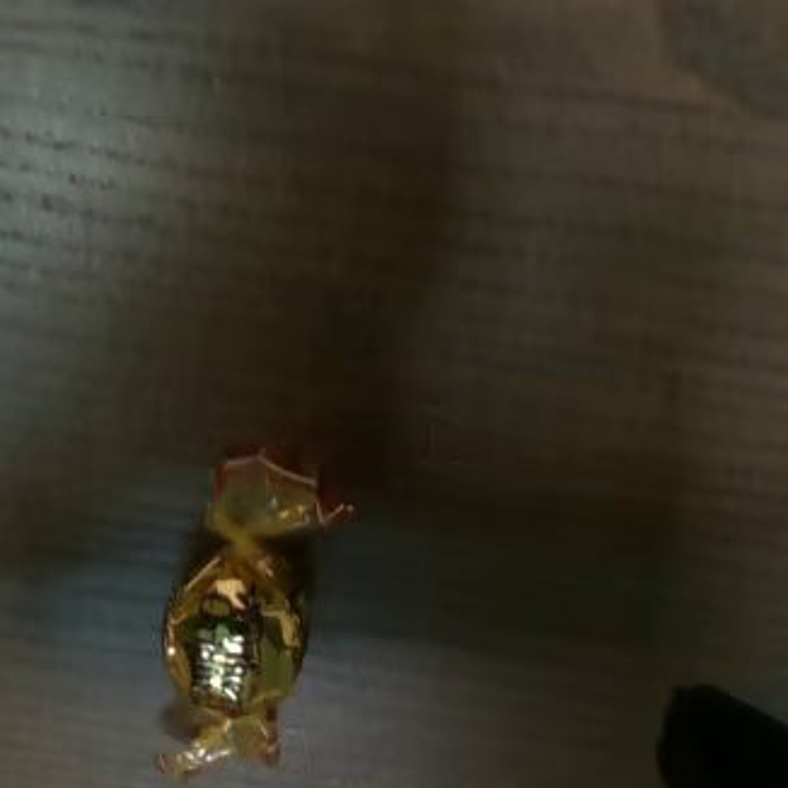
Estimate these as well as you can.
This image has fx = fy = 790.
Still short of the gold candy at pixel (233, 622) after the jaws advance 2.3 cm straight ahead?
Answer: nope
